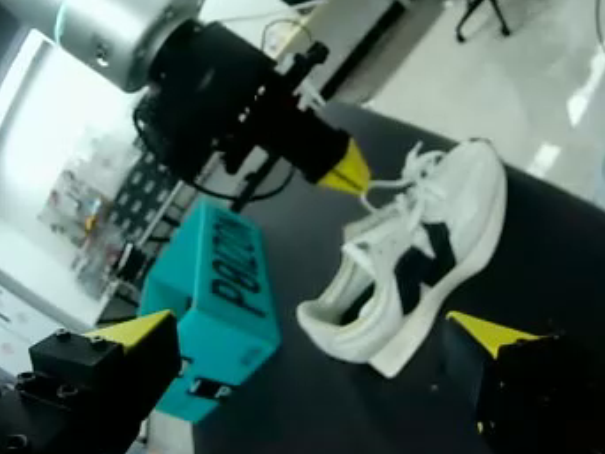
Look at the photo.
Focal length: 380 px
<question>the depth at the teal box at (214,299)? Give it in m. A rough figure will do. Digits only.</question>
<answer>0.6</answer>
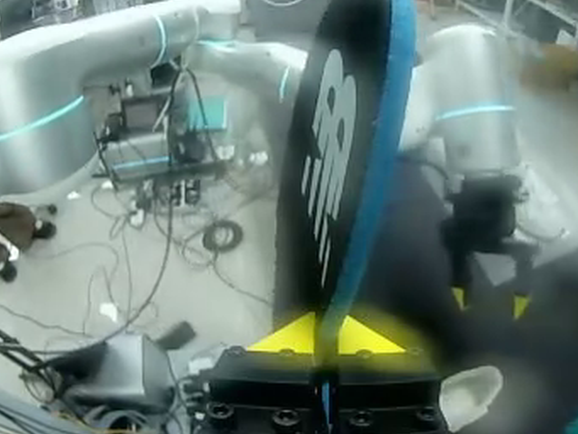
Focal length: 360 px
<question>the depth at the point at (194,141)? Give it in m. A rough figure will do. Digits only.</question>
<answer>2.1</answer>
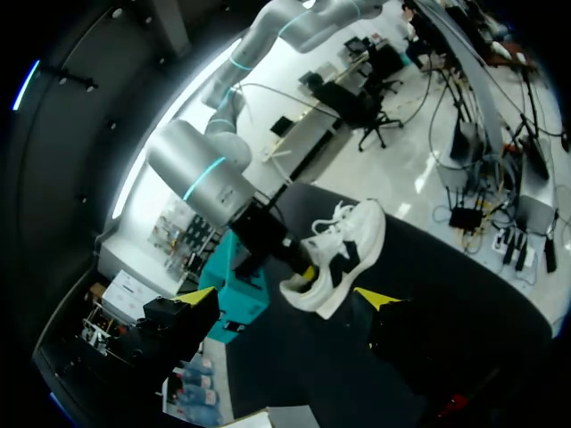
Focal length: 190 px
<question>the depth at the shoe at (337,258)? Give it in m. A rough figure will do. Digits only.</question>
<answer>0.3</answer>
